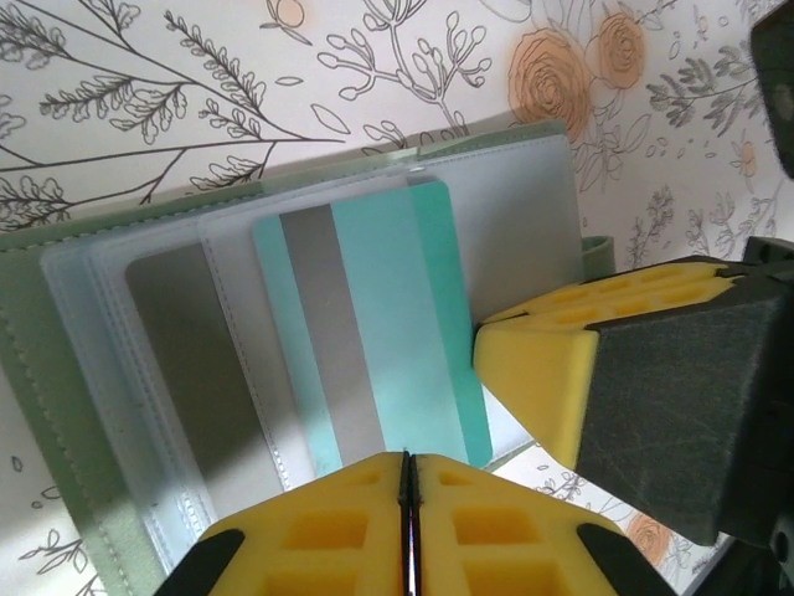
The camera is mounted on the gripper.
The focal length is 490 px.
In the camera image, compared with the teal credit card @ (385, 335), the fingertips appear lower.
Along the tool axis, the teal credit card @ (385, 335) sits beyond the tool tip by 1.5in.
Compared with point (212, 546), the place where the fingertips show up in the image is higher.
